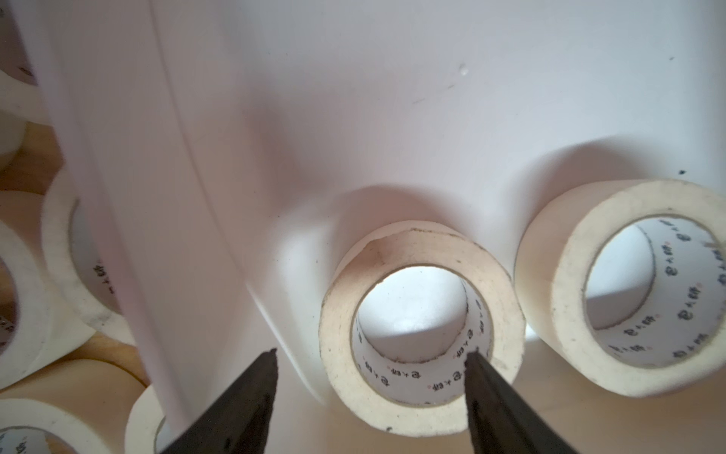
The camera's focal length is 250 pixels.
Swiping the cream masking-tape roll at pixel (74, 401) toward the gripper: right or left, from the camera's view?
right
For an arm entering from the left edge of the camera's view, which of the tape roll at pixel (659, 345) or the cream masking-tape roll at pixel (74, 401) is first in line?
the cream masking-tape roll
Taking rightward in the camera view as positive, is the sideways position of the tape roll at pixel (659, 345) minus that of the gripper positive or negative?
positive
